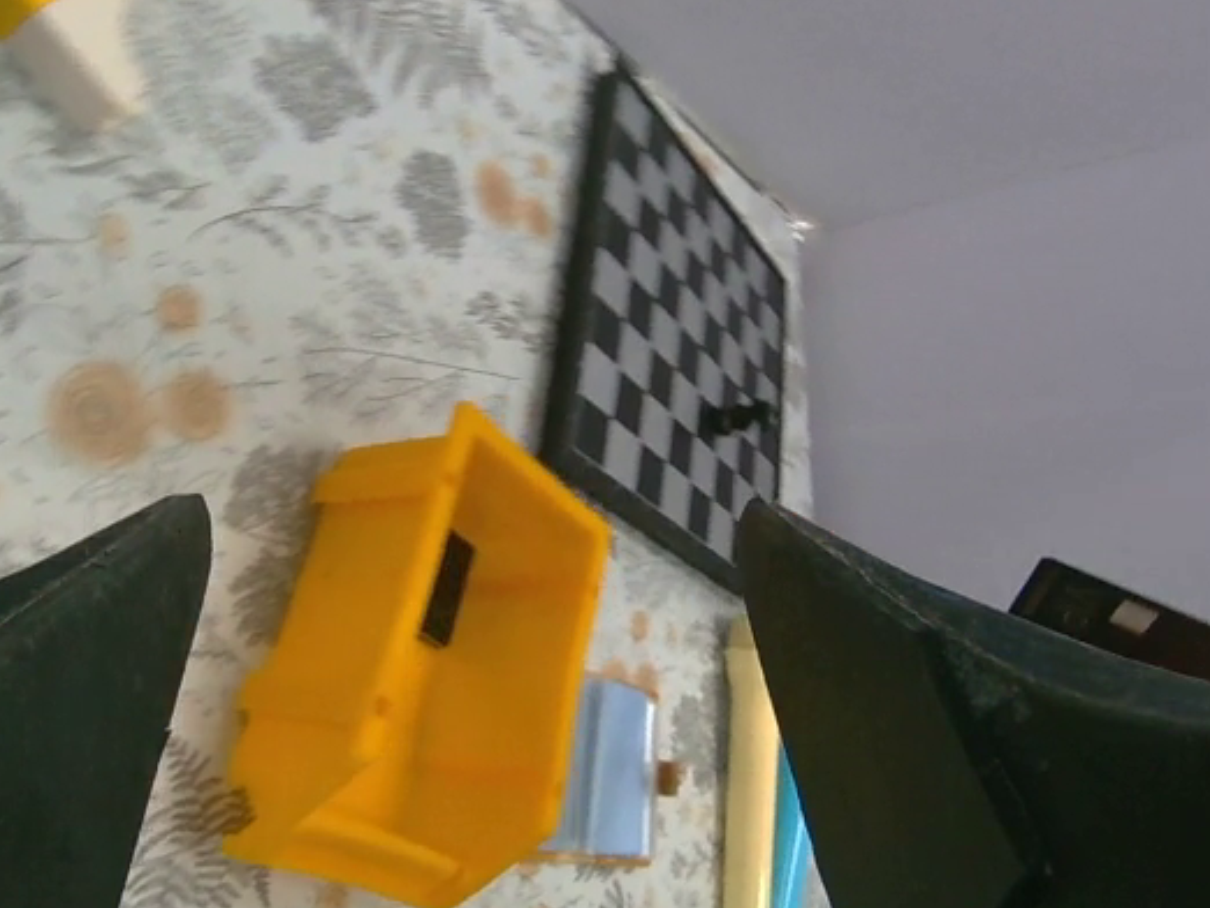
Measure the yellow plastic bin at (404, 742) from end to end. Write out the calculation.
True size ≈ 18.7 cm
Edges: (364, 885), (490, 423)
Size in pixels = √((490 − 364)² + (885 − 423)²) = 479 px
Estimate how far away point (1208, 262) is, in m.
0.788
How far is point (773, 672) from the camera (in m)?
0.132
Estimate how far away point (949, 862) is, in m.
0.083
